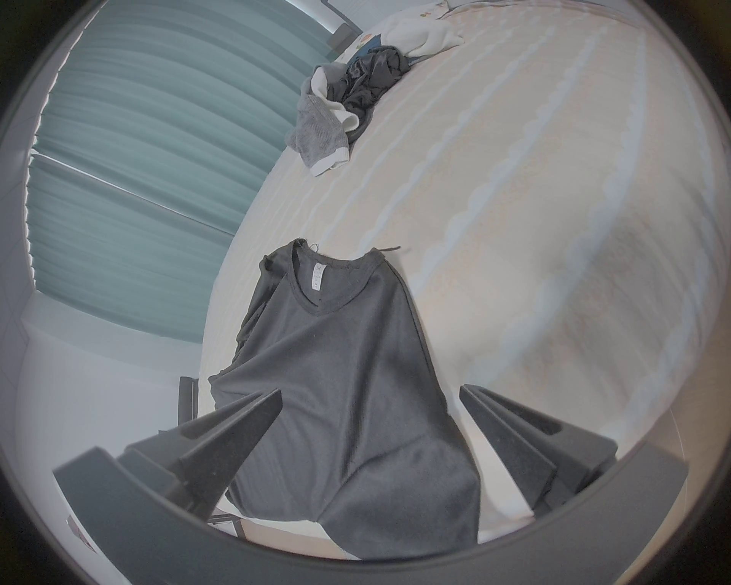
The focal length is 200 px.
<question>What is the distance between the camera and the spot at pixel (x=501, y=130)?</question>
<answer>117 mm</answer>
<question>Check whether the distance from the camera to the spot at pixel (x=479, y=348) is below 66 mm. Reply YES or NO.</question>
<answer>NO</answer>
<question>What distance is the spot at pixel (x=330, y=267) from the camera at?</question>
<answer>217 mm</answer>
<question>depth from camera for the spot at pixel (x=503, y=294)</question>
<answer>98 mm</answer>
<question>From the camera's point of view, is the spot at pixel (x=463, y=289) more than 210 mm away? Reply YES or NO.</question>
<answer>NO</answer>
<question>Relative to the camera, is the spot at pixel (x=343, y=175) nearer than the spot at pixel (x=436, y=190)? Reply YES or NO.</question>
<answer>NO</answer>
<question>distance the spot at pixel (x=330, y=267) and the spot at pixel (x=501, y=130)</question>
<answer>215 mm</answer>
